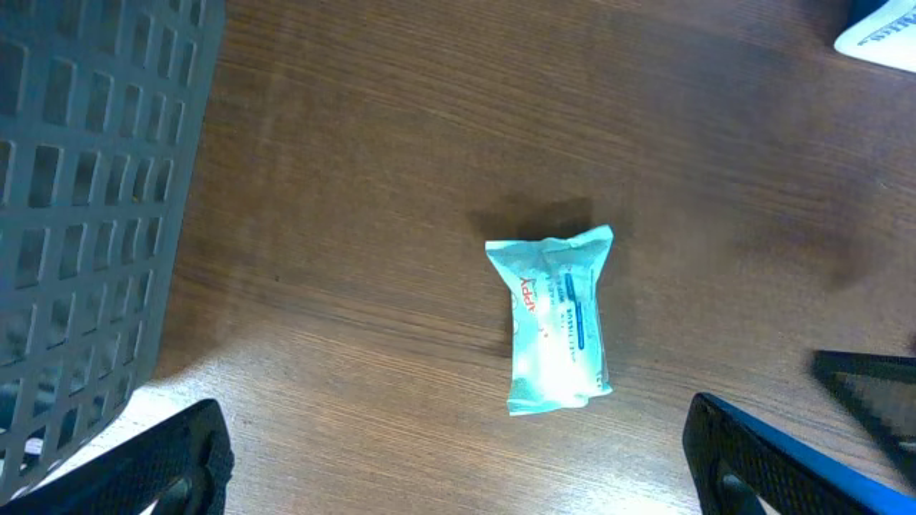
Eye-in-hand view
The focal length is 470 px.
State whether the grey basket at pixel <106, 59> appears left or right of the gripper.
Left, no doubt.
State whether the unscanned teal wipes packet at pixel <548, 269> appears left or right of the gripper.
Right, no doubt.
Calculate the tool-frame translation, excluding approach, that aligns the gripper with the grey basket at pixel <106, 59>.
To center the grey basket at pixel <106, 59> on the tool axis, the gripper moves 170 mm left and 61 mm up.
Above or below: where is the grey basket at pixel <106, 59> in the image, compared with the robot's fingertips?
The grey basket at pixel <106, 59> appears above the robot's fingertips in the image.
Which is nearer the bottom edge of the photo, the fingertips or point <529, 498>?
Point <529, 498> is nearer the bottom of the photo than the fingertips.
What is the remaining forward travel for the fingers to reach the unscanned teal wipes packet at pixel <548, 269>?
Estimated 205 mm.
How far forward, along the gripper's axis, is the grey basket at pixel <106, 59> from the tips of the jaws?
Looks like 169 mm.
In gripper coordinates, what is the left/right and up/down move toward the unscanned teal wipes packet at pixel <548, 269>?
The gripper should go 59 mm right and 71 mm down.
